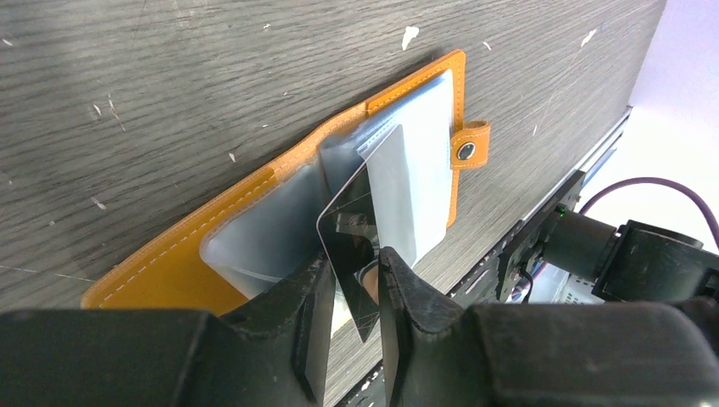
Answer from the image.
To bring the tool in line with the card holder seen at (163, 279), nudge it left.
